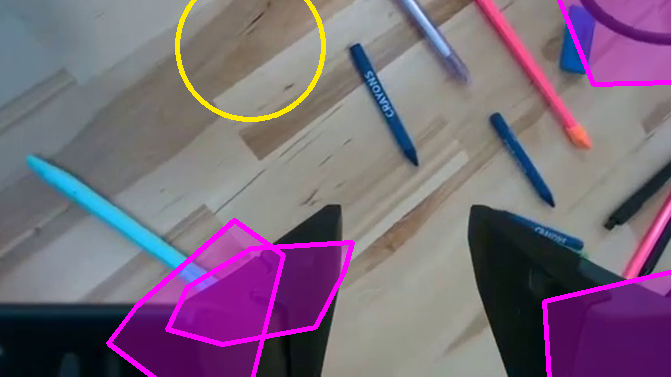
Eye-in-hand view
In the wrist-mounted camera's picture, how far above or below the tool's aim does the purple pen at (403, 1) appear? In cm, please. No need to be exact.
6 centimetres up
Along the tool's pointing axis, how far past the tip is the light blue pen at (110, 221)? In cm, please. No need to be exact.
about 10 centimetres
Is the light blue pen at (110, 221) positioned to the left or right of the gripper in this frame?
left
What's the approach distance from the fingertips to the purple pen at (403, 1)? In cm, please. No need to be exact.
about 18 centimetres
